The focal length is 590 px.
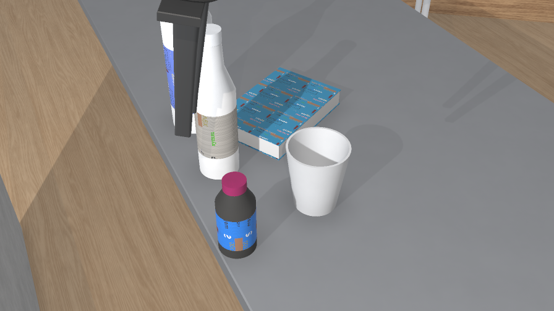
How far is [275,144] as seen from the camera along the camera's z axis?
2.947 ft

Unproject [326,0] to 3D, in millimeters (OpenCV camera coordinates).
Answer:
(112, -353, 1347)

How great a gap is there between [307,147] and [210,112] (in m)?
0.143

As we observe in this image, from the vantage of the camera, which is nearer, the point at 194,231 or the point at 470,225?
the point at 470,225

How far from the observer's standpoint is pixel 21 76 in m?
2.569

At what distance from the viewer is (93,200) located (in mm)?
1982

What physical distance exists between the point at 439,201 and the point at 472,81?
342 millimetres

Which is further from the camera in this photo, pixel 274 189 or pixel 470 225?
pixel 274 189

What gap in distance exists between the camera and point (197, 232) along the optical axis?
6.147 ft

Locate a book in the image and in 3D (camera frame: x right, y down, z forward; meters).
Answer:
[282, 110], at (0.009, -0.074, 0.966)

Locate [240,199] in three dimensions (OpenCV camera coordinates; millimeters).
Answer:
(-43, 52, 710)

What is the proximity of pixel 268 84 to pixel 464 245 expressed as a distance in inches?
17.00

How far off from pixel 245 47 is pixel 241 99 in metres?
0.229

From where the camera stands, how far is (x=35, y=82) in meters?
2.536

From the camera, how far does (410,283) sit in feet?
2.409

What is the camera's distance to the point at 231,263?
757mm

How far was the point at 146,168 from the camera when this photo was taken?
6.919 ft

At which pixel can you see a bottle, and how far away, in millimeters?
[216, 111], 800 millimeters

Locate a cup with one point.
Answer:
[313,180]

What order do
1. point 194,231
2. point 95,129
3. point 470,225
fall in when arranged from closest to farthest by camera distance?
1. point 470,225
2. point 194,231
3. point 95,129
